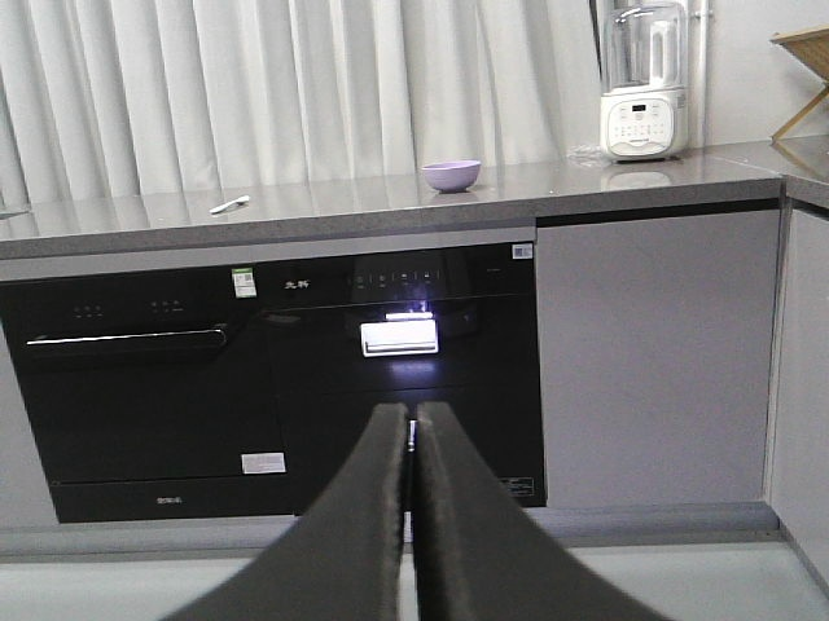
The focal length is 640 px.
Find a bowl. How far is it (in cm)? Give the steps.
Position in the image: (447, 175)
Edge pixels: (425, 176), (477, 176)
Size in the image = 477 − 425 = 52 px
Actual size ≈ 11.2 cm
Depth = focal length × actual size / size in the image = 640 × 11.2 / 52 = 137.8 cm
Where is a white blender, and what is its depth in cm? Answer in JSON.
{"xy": [645, 35], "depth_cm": 156.6}
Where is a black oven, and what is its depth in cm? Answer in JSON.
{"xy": [194, 391], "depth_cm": 144.1}
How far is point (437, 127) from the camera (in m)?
1.857
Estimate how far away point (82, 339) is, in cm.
140.4
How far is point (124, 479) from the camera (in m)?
1.525
